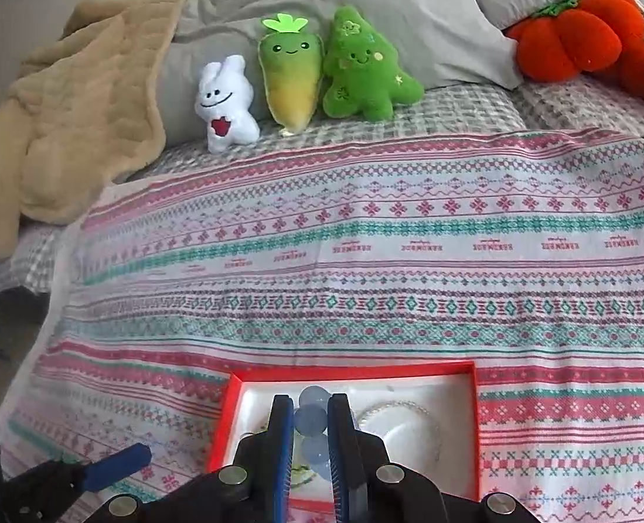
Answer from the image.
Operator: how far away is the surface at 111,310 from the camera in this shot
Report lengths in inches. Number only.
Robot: 17.2
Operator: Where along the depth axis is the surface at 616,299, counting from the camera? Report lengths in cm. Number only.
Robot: 24.6
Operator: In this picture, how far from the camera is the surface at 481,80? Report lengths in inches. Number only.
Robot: 23.7
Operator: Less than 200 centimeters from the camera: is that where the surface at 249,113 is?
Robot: yep
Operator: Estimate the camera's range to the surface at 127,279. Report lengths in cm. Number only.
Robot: 49.0
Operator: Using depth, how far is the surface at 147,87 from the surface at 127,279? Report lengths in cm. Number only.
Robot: 45.9
